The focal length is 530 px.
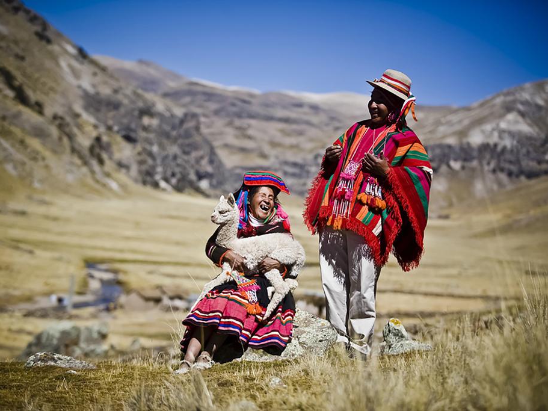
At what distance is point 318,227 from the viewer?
206 inches

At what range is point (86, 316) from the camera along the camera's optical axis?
19.9 m

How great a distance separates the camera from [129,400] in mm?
3457

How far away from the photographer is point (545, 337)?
340 cm

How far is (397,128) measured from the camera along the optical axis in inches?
197

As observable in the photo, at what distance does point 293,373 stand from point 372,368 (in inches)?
44.0

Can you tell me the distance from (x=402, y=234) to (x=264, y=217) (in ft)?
4.43

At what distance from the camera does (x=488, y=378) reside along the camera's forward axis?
9.12 ft

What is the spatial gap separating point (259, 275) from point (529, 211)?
8178 centimetres

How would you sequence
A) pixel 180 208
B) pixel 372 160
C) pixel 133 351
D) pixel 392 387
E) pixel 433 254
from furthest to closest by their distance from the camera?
pixel 180 208 → pixel 433 254 → pixel 133 351 → pixel 372 160 → pixel 392 387

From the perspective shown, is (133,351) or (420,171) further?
(133,351)

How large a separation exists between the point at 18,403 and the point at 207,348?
1708 millimetres

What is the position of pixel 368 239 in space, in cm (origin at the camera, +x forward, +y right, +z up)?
(474, 85, -31)

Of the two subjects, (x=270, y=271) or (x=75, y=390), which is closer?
(x=75, y=390)

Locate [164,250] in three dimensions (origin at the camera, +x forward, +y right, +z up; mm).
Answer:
(37885, -7918, -3221)

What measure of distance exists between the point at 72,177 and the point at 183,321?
70879mm

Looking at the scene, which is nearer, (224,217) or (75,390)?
(75,390)

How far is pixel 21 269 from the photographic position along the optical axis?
2554cm

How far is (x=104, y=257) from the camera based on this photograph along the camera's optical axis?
32854mm

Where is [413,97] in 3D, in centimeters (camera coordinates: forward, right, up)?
(500, 132, 102)

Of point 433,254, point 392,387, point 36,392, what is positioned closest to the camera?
point 392,387

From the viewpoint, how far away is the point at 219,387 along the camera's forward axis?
12.7 ft

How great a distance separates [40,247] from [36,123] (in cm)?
4705
